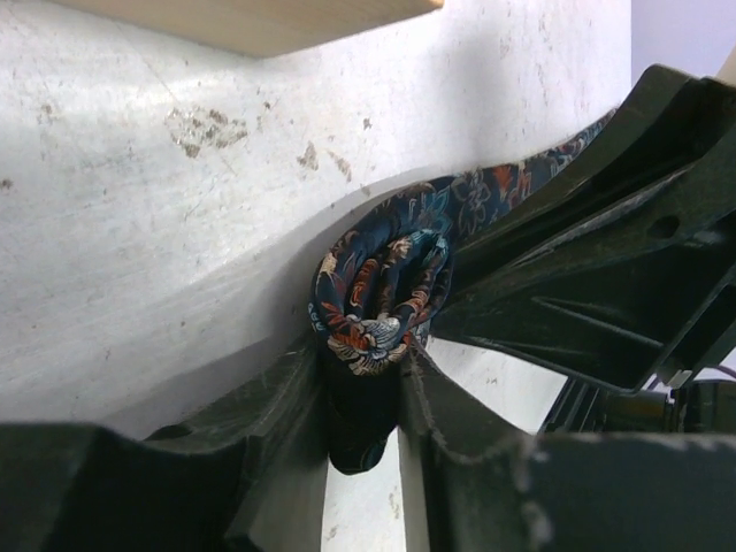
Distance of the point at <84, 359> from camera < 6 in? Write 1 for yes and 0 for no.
1

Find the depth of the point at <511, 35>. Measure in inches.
It's 10.8 in away.

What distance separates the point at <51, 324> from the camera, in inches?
Maybe 3.7 in.

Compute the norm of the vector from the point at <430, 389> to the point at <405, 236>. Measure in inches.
approx 2.9 in

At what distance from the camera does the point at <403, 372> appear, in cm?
Estimated at 11.1 cm.

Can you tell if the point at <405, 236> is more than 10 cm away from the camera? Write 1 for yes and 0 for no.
1

